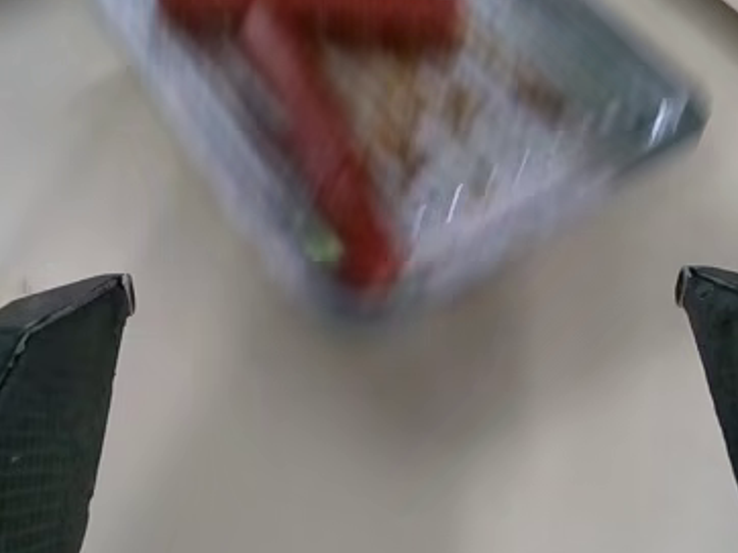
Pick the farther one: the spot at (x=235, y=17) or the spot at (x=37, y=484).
The spot at (x=235, y=17)
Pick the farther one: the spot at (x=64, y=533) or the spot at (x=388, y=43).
The spot at (x=388, y=43)
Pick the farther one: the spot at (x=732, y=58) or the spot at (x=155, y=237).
The spot at (x=732, y=58)
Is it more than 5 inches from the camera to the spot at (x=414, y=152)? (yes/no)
Yes
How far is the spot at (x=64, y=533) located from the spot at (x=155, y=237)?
Around 6.8 inches
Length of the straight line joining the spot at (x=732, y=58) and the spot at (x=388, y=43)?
Around 6.7 inches
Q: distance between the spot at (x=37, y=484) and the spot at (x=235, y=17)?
Around 7.2 inches
